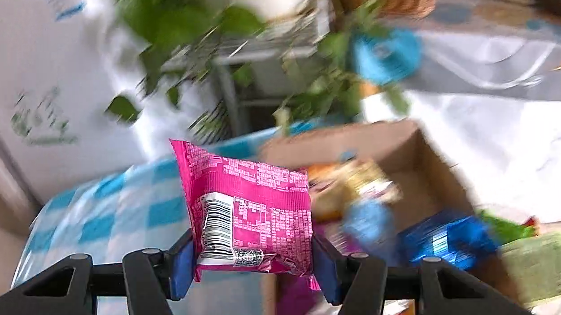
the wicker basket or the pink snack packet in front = pink snack packet
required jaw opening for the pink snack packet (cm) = 5
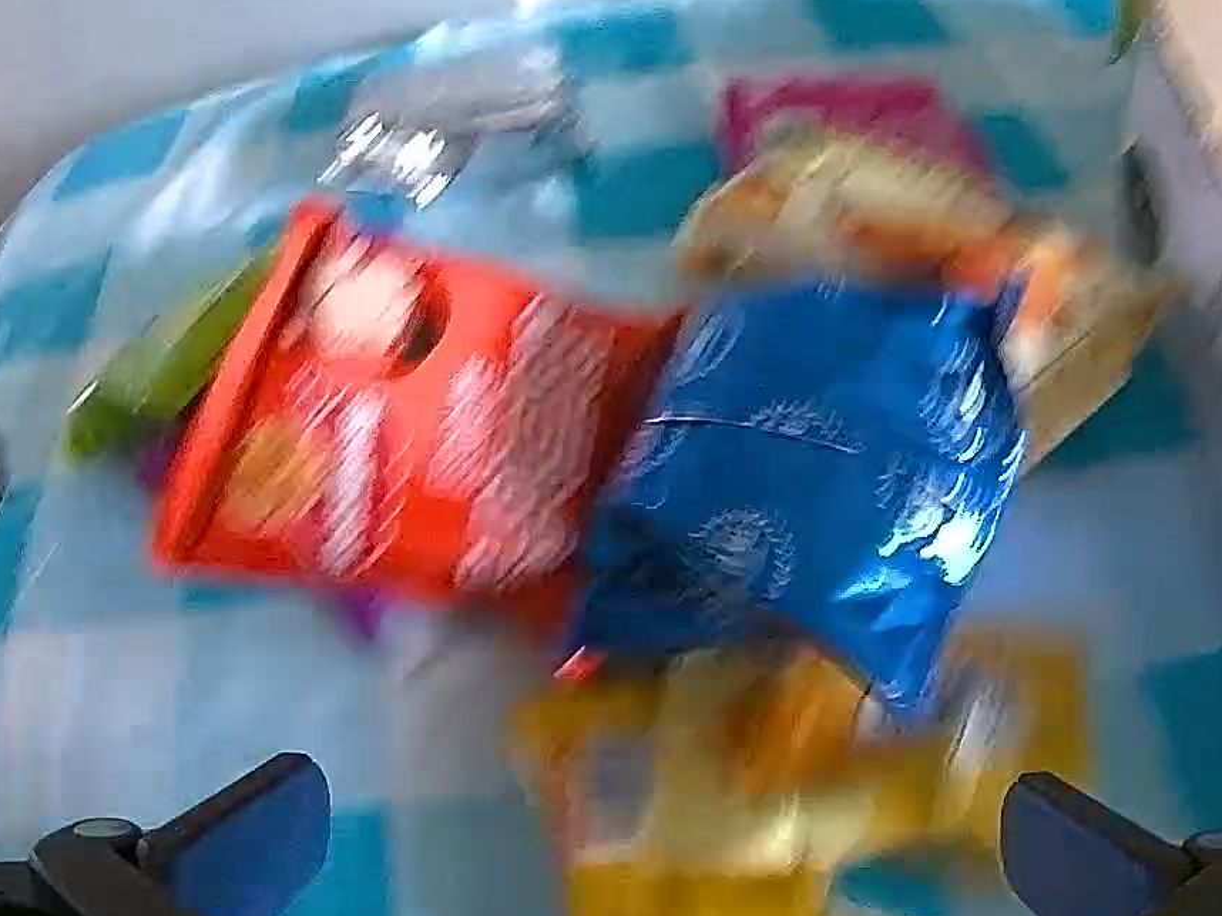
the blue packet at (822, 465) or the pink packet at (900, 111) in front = blue packet
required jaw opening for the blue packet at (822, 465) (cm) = 7
